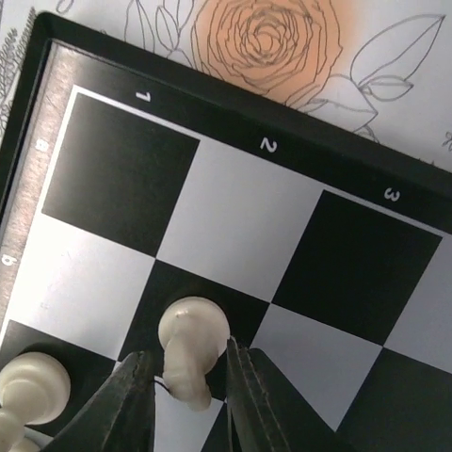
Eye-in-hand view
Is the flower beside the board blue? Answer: No, the flower beside the board is orange, not blue.
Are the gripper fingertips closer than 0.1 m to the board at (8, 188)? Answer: Yes
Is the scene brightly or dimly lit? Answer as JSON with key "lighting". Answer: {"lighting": "dim"}
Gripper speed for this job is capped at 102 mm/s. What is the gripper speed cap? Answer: The gripper speed cap is 102 mm/s.
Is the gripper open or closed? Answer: The gripper is open, with a gap between its two dark fingers.
